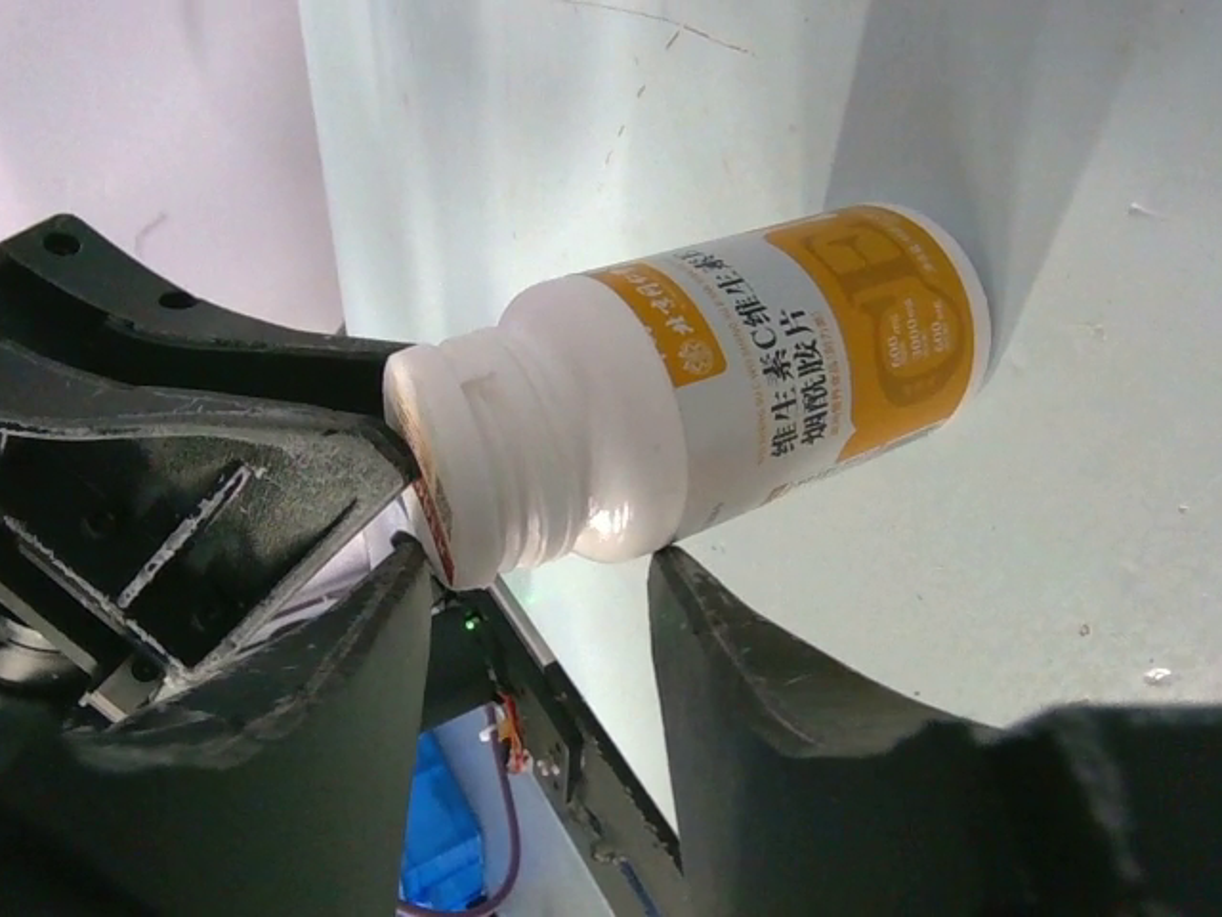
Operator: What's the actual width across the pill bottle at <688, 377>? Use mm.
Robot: roughly 45 millimetres
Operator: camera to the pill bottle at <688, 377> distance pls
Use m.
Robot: The camera is 0.124 metres from the pill bottle at <688, 377>.
